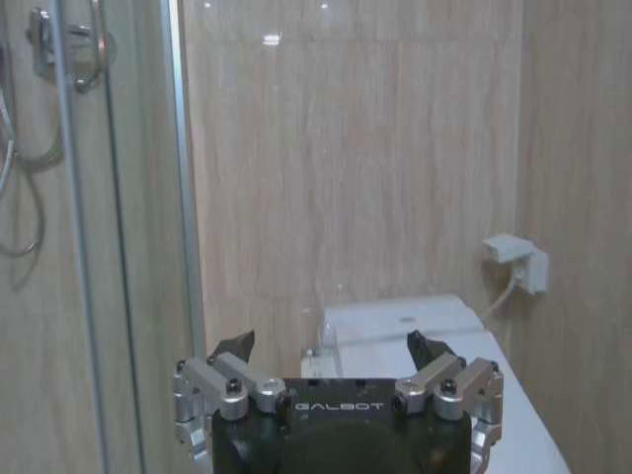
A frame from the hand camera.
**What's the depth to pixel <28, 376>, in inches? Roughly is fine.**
40 inches

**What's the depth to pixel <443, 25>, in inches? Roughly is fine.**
41 inches

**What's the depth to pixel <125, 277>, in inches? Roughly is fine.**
26 inches

